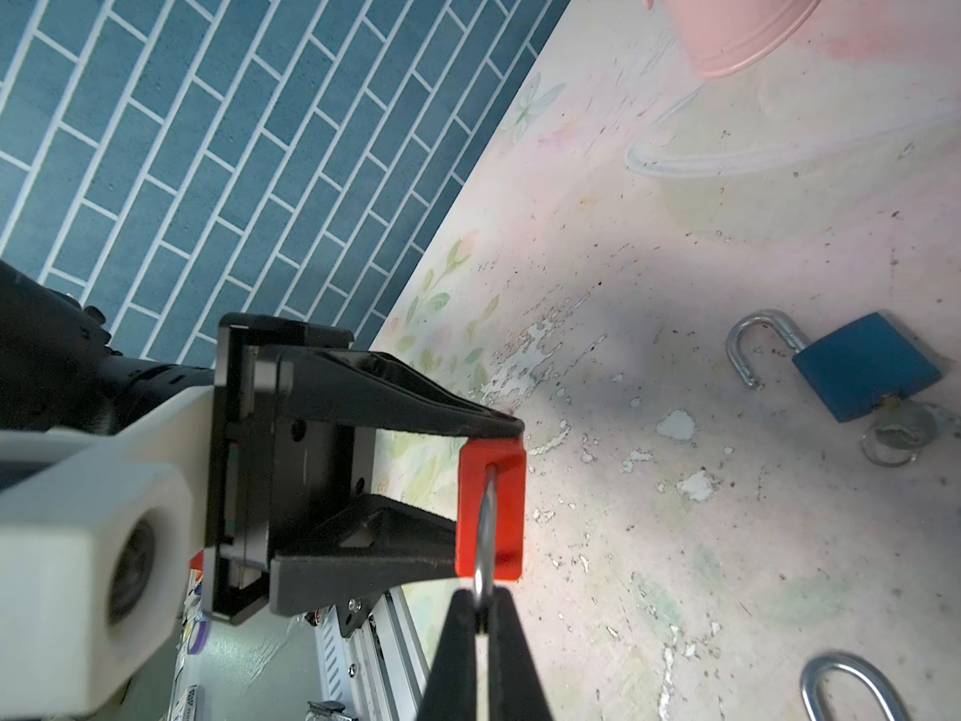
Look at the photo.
Which of the blue padlock and the pink bucket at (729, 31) is closer to the fingertips of the robot arm?
A. the pink bucket
B. the blue padlock
-> B
